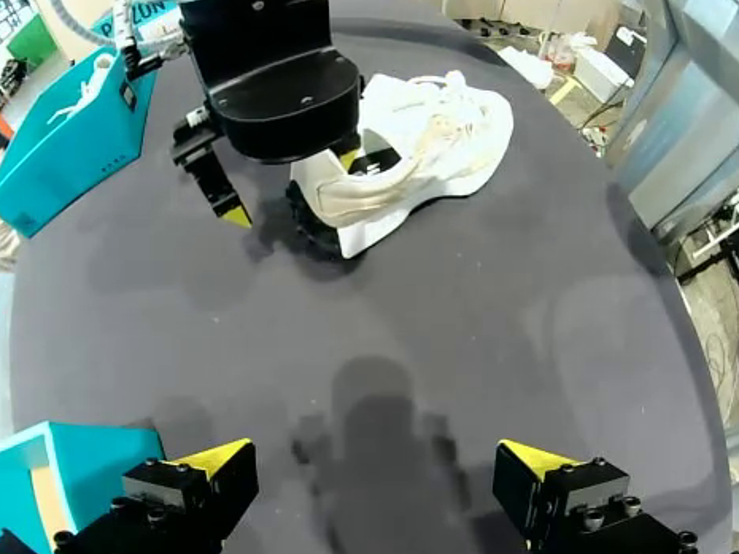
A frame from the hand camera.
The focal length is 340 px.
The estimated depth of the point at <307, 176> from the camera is 10 inches.
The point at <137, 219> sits 14 inches from the camera.
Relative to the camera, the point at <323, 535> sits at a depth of 9 inches.
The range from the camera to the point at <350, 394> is 11 inches.
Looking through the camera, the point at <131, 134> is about 15 inches away.
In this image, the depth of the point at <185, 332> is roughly 12 inches.
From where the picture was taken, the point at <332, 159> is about 10 inches away.
